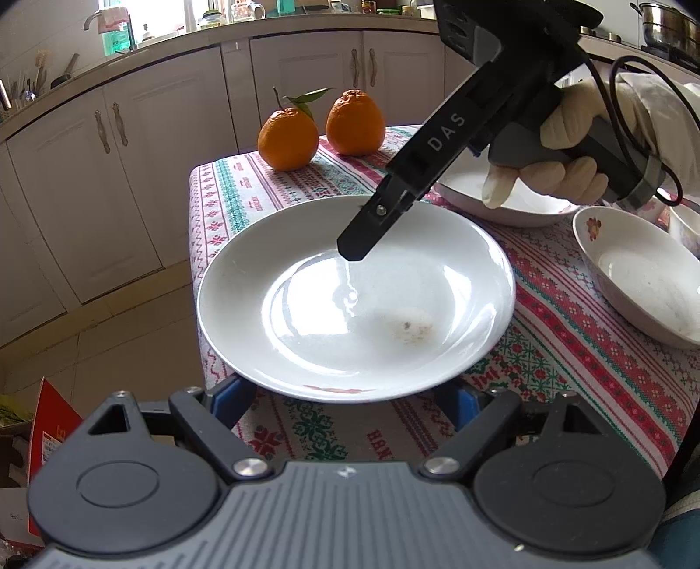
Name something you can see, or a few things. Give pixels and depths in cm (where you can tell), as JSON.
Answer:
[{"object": "small bowl", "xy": [687, 223]}, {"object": "white plate", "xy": [306, 328], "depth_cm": 17.3}, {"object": "deep flowered plate", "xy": [648, 289]}]

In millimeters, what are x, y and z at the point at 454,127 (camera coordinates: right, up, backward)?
(45, 69, -117)

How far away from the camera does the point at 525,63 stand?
111mm

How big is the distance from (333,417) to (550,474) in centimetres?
11.1

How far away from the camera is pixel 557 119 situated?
132 mm

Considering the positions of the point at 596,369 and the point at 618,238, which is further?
the point at 618,238

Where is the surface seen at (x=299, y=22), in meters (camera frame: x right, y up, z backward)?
(-0.139, 0.807, -0.713)

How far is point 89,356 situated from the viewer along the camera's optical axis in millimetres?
873

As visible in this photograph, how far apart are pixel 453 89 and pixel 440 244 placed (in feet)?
3.915

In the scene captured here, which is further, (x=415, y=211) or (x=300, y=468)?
(x=415, y=211)

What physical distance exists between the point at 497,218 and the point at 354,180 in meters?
0.165

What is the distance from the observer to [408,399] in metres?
0.153

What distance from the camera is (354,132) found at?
1.247ft

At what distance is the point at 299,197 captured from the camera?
32.6 centimetres

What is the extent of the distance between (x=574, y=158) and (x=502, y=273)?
8.8 centimetres

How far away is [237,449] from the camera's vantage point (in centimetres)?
6.7

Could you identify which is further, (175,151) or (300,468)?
(175,151)

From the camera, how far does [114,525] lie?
0.035m
